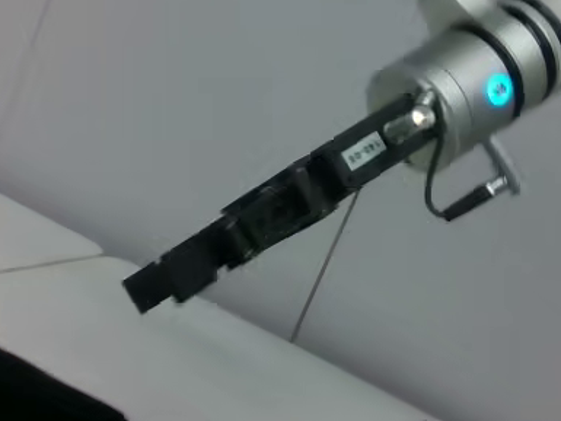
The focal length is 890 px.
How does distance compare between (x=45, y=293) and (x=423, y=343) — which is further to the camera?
(x=423, y=343)

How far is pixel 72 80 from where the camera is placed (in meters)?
0.907

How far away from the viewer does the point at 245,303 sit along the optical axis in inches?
34.60

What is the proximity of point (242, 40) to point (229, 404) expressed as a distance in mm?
381

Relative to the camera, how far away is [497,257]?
827mm

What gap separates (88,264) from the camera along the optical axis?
817 mm

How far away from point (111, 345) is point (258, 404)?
117mm

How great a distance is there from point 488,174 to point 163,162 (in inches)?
12.38

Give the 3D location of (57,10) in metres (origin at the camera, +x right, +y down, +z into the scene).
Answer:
(-0.229, -0.205, 0.904)

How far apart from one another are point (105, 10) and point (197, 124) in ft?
0.493

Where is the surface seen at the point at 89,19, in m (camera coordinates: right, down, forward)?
(-0.194, -0.195, 0.897)

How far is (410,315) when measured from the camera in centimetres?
84.8

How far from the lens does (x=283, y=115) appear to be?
2.820 ft

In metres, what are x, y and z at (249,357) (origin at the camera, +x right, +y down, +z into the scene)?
(-0.026, 0.126, 0.758)

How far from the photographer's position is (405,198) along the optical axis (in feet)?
2.757

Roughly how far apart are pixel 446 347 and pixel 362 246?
122 mm

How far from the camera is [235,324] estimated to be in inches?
32.99

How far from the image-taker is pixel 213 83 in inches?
34.36

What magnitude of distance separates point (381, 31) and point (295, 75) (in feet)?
0.293
